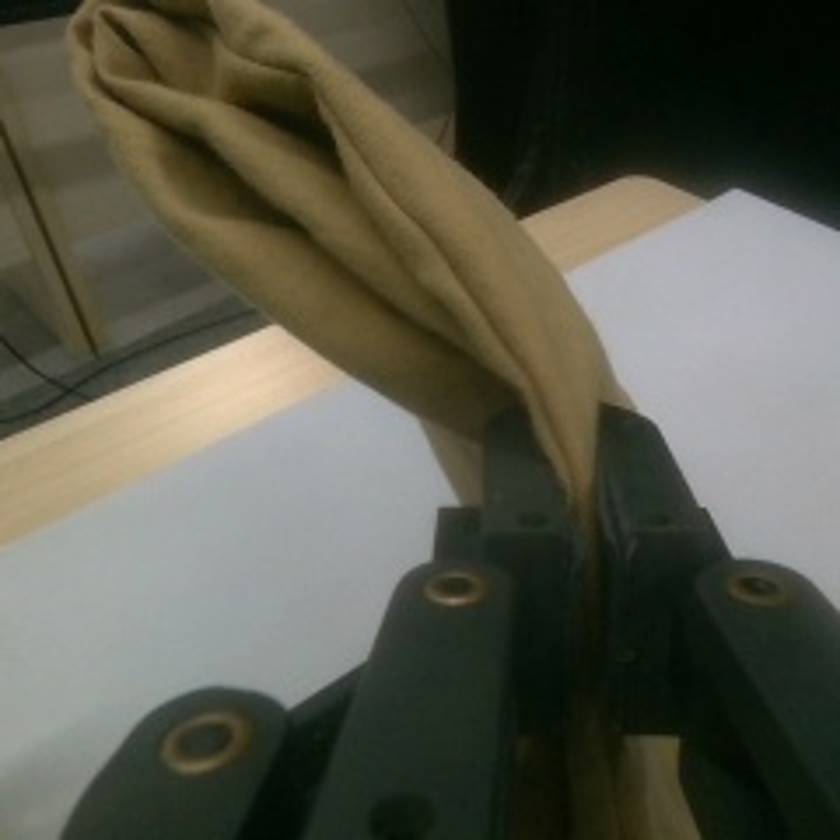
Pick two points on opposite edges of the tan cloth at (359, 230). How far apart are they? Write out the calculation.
Actual span ~ 3.5 cm
Edge pixels: (280, 323), (433, 145)
Apparent span = sqrt((433 - 280)**2 + (323 - 145)**2) = 235 px
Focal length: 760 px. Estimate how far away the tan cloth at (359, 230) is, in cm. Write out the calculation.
Distance from the camera = focal length * actual span / apparent span = 760 * 3.5 / 235 = 11.3 cm
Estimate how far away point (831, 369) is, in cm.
45.7
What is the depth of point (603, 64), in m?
1.244
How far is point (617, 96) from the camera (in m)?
1.251
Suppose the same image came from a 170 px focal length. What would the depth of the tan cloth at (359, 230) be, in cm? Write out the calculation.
Distance from the camera = focal length * actual span / apparent span = 170 * 3.5 / 235 = 2.5 cm
